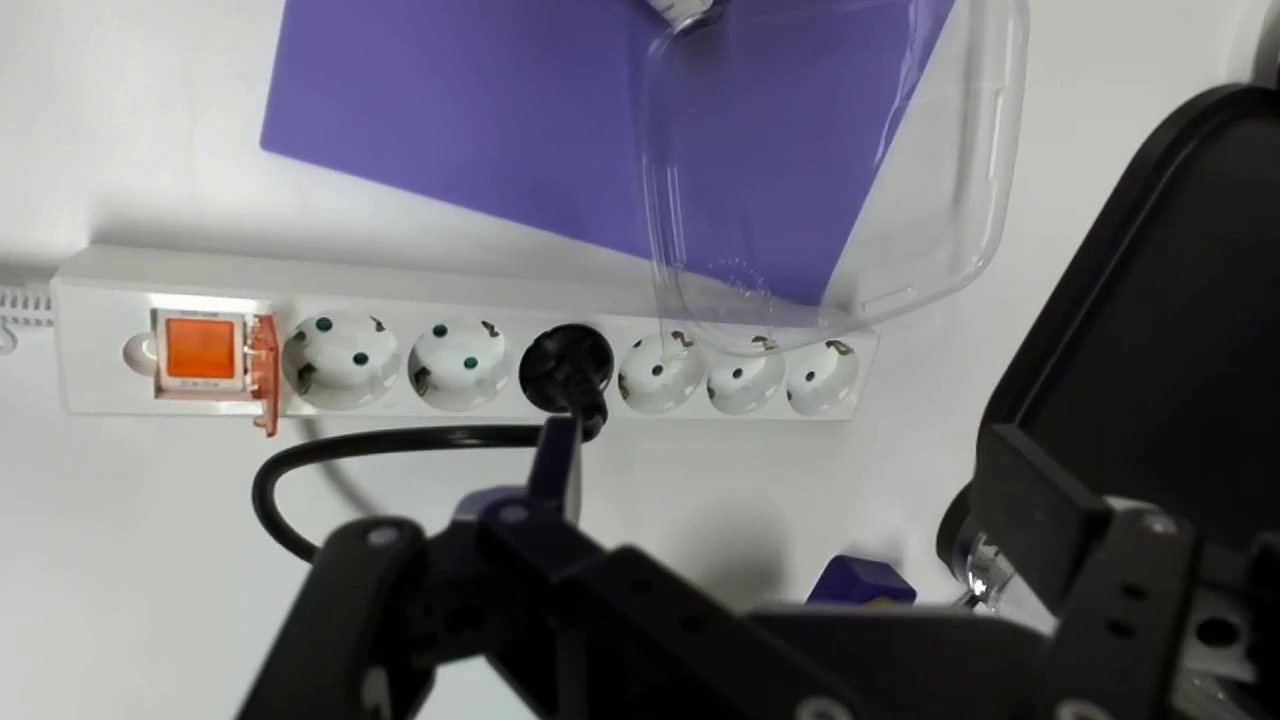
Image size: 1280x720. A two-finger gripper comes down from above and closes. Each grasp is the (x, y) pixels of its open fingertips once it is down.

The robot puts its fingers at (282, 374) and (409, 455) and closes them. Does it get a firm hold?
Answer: Yes

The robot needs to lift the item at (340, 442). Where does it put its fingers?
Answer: [[280, 388], [378, 459]]

